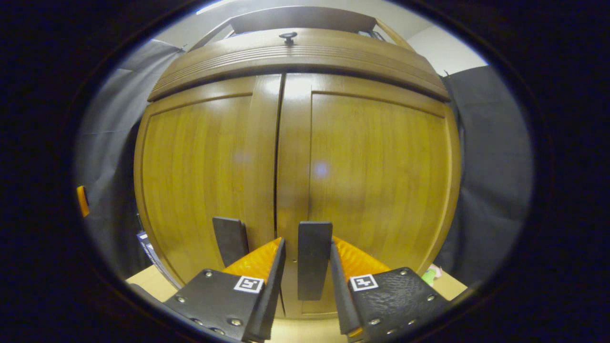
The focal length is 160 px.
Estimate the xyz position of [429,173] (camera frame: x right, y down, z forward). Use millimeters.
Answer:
(165, -3, 154)

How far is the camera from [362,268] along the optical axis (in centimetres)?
8.1

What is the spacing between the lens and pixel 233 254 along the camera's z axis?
129 mm

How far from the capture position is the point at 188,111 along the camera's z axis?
14.3 cm

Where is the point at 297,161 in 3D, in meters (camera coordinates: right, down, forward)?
(-0.008, -0.015, 0.151)

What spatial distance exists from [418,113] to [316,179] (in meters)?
0.174

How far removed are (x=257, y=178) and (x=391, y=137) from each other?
158mm

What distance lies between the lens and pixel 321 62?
5.44 inches

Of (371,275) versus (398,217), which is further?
(398,217)

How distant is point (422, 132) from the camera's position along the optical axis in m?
0.151

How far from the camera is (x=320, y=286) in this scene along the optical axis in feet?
0.416

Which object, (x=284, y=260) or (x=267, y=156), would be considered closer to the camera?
(x=284, y=260)

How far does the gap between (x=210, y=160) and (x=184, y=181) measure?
5.3 centimetres

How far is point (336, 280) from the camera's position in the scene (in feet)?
0.254

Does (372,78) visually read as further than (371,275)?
Yes

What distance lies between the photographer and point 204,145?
0.491ft

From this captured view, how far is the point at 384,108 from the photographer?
149 millimetres

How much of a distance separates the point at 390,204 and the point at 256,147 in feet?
0.549

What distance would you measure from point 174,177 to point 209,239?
0.106 metres

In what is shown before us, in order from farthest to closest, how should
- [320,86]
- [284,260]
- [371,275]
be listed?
[320,86], [284,260], [371,275]

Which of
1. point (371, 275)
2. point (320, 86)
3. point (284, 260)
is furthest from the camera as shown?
point (320, 86)

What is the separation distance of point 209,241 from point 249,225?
75 millimetres

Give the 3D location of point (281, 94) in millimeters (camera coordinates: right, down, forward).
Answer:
(-27, -104, 149)
